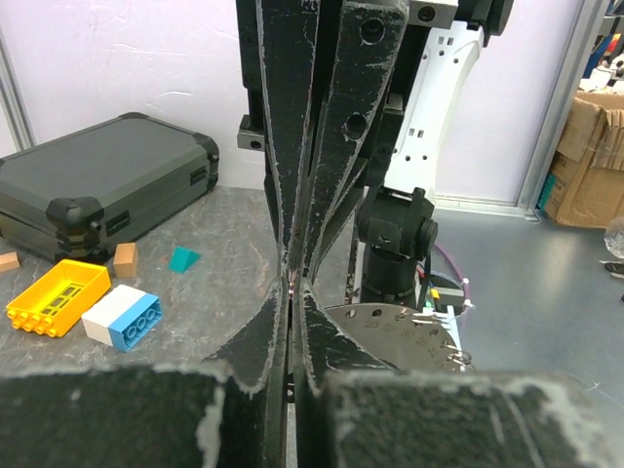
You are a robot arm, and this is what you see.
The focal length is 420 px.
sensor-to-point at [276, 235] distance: 0.18 metres
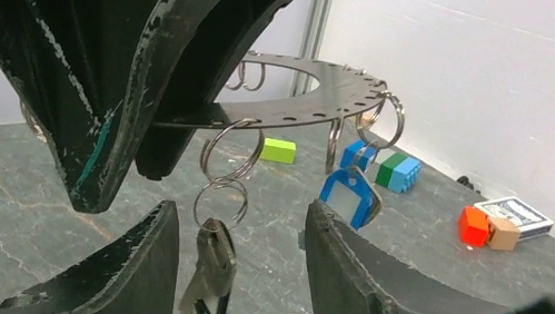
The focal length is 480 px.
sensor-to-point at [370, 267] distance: 0.09 metres
